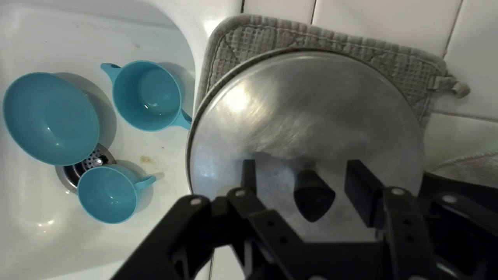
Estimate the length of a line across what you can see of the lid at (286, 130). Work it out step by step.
Real size ≈ 14.5 cm
Edge pixels: (211, 99), (419, 187)
Size in the image = √((419 - 211)² + (187 - 99)²) = 226 px
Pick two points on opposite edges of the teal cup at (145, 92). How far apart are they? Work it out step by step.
Real size ≈ 9.9 cm
Edge pixels: (143, 61), (148, 131)
Size in the image = √((148 - 143)² + (131 - 61)²) = 70 px
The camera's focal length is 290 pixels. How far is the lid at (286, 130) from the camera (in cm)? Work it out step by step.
Depth = focal length × real size / size in the image = 290 × 14.5 / 226 = 18.6 cm
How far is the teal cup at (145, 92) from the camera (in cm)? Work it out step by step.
Depth = focal length × real size / size in the image = 290 × 9.9 / 70 = 41.0 cm
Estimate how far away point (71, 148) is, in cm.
46.8
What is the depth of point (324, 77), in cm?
17.0
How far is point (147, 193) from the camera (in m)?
0.503
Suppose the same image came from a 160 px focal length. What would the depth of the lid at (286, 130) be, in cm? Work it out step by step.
Depth = focal length × real size / size in the image = 160 × 14.5 / 226 = 10.3 cm
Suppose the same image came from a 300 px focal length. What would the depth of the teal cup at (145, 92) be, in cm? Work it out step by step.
Depth = focal length × real size / size in the image = 300 × 9.9 / 70 = 42.4 cm
